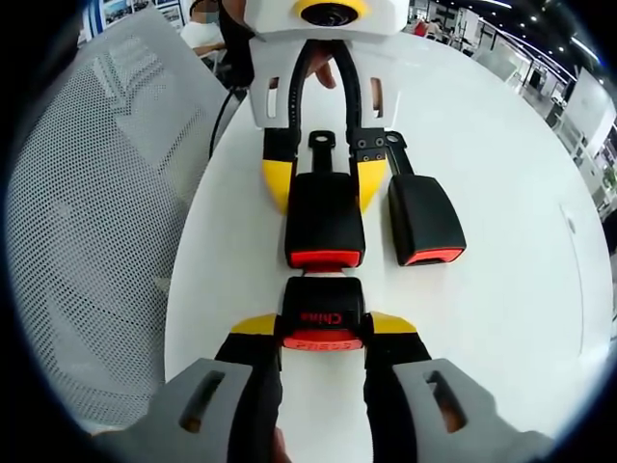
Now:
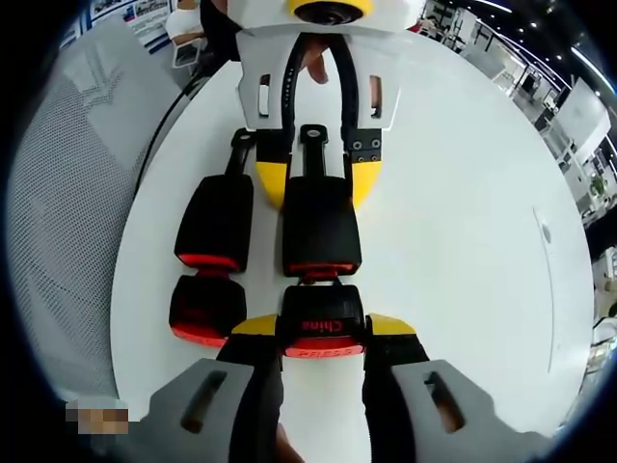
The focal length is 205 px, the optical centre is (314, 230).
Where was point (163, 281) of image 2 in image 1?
[251, 286]
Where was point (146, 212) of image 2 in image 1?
[214, 212]
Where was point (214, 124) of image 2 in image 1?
hidden
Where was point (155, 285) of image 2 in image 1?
[240, 292]
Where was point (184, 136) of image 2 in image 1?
[246, 136]
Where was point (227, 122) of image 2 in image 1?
hidden
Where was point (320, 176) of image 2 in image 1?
moved
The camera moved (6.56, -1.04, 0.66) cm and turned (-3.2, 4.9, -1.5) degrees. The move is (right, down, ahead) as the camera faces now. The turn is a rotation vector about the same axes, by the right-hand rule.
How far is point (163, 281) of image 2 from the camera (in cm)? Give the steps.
In image 1: (251, 286)
Lens distortion: too large to triangulate
Estimated depth ≈ 13.0 cm
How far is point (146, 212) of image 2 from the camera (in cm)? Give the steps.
In image 1: (214, 212)
Lens distortion: too large to triangulate
Estimated depth ≈ 15.4 cm
